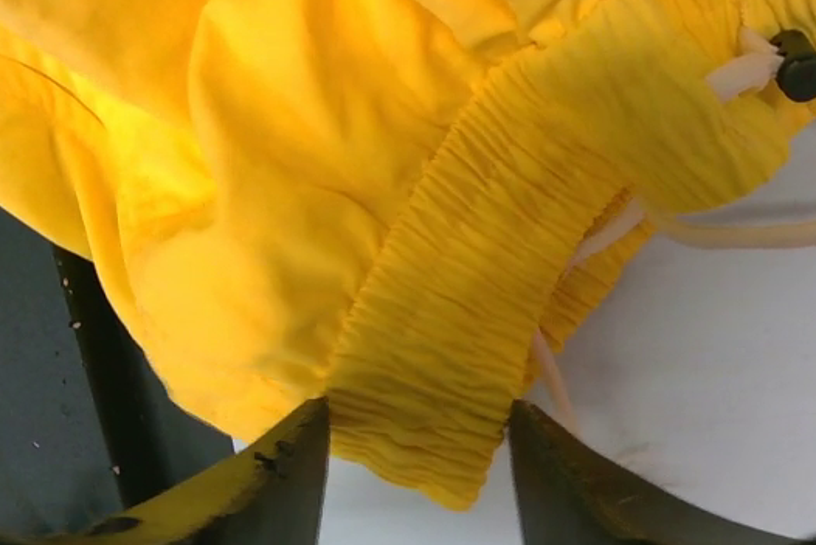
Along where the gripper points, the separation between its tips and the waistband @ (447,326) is 1.3 cm.
